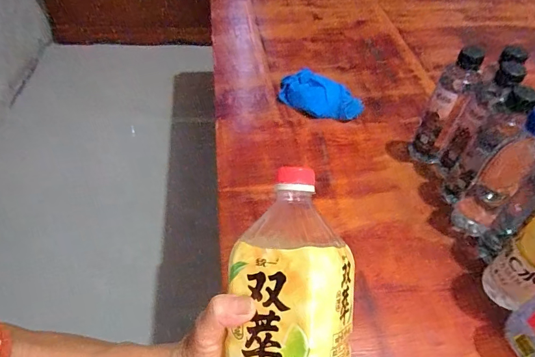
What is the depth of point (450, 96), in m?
0.562
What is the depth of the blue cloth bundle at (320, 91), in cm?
74.1
